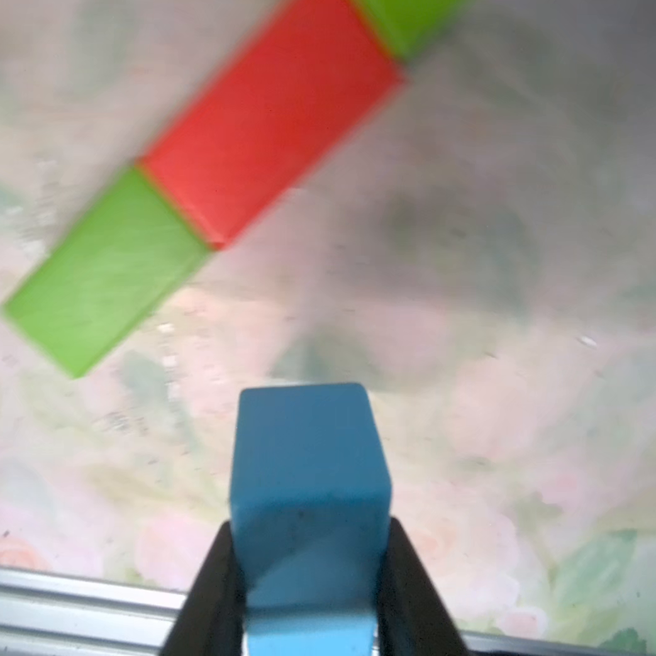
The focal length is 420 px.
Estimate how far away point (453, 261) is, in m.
0.140
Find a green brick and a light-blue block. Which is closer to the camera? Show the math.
Green brick: pixel (129, 253), depth ≈ 11.5 cm
Light-blue block: pixel (309, 467), depth ≈ 7.9 cm
Depths: 7.9 < 11.5
Answer: light-blue block
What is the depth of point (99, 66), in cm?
12.4
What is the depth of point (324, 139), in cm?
10.1
